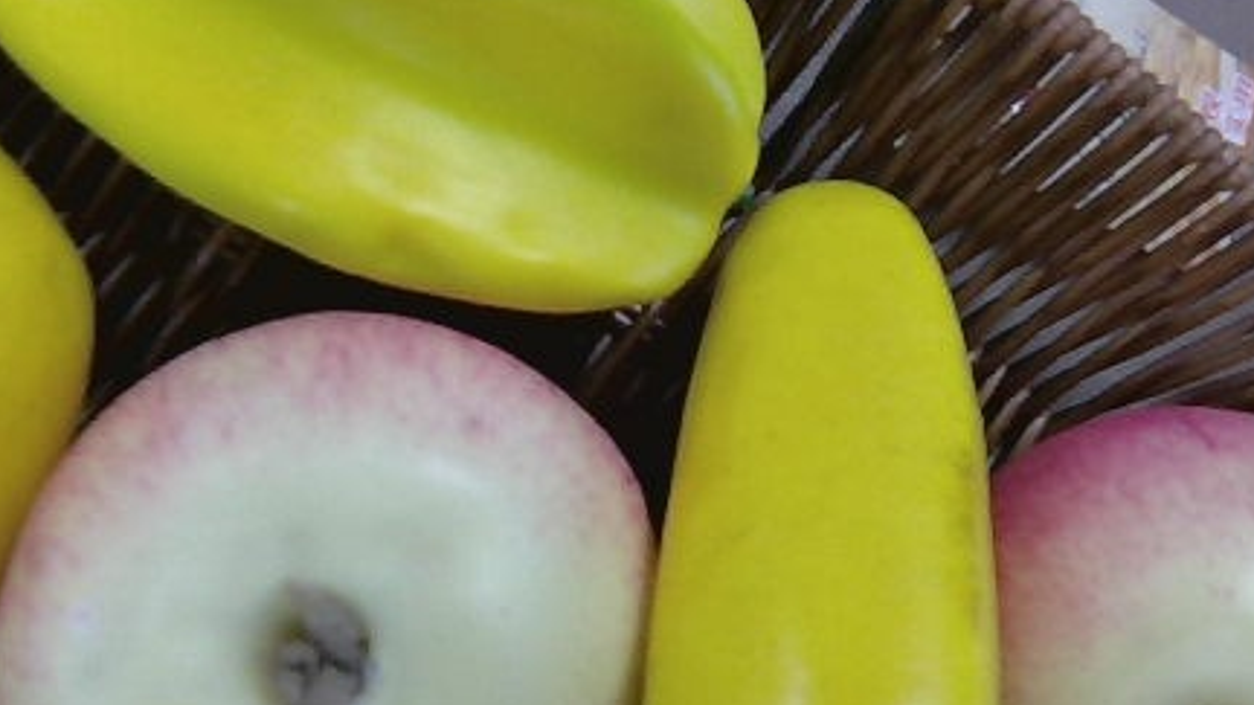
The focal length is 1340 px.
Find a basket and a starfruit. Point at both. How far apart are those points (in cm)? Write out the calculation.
Basket: pixel (1121, 259), depth: about 21.4 cm
Starfruit: pixel (425, 39), depth: about 15.7 cm
Offset across the image: about 10.2 cm
Depth offset = 21.4 - 15.7 = 5.7 cm
Total distance = sqrt(offset across the image^2 + depth offset^2) = sqrt(10.2^2 + 5.7^2) = 11.7 cm
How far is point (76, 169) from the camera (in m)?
0.202
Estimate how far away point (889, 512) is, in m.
0.140
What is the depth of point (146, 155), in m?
0.156
